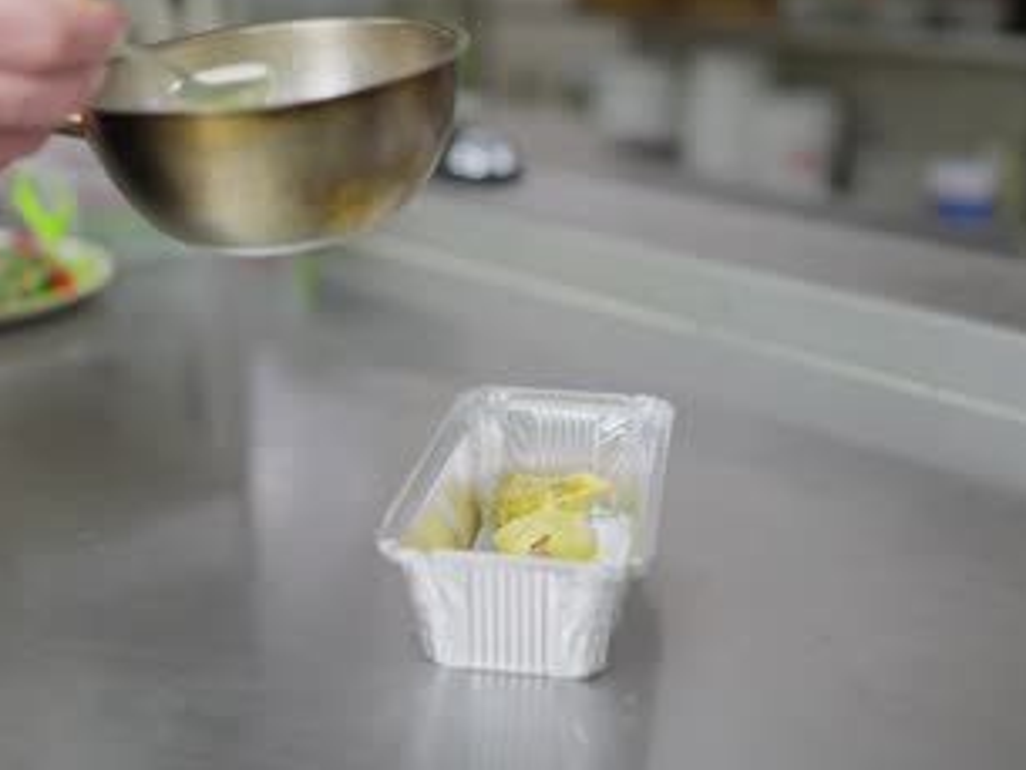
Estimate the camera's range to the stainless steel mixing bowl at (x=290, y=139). About 0.954 m
